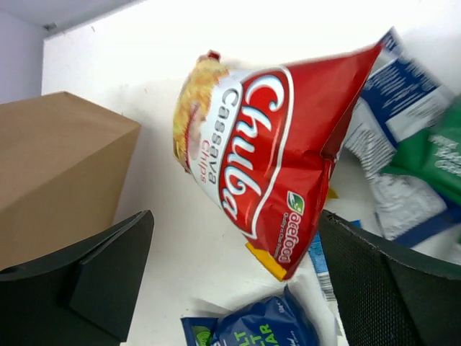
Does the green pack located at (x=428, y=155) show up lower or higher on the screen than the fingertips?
higher
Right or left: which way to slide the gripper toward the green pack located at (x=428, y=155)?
right
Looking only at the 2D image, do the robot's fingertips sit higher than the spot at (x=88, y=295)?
yes
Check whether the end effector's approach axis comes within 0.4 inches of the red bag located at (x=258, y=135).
no
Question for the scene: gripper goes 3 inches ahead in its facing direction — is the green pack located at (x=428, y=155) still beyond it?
no
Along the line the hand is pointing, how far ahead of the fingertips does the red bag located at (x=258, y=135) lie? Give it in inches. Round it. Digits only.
3
